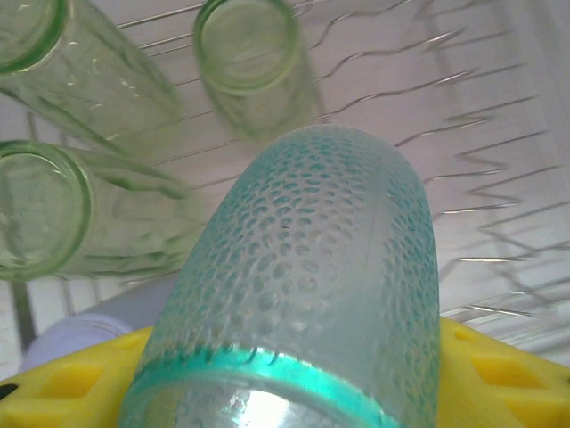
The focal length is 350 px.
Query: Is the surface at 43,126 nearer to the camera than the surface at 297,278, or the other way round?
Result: surface at 297,278
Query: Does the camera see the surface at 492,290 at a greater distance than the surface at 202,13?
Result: Yes
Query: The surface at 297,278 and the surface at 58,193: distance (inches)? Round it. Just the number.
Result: 5
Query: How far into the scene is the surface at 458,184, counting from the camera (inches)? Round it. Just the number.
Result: 12
